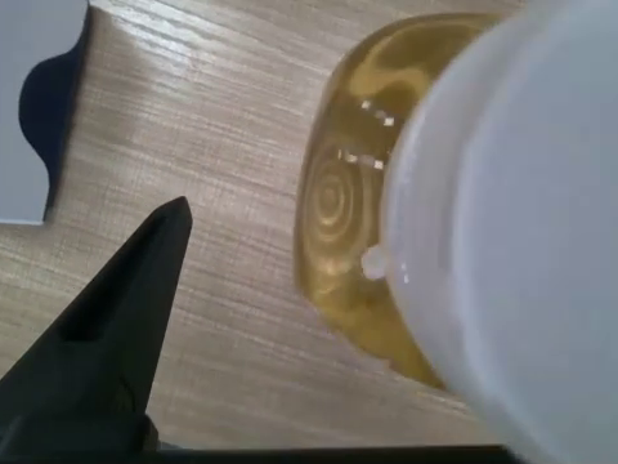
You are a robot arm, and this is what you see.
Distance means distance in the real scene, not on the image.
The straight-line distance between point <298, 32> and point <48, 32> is 3.9 inches.
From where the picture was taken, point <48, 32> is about 6.6 inches away.
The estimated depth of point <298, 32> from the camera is 6.8 inches.
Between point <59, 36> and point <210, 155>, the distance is 3.0 inches.
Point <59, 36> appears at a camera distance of 6.8 inches.
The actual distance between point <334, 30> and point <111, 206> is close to 4.6 inches.
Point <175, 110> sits 6.9 inches from the camera.
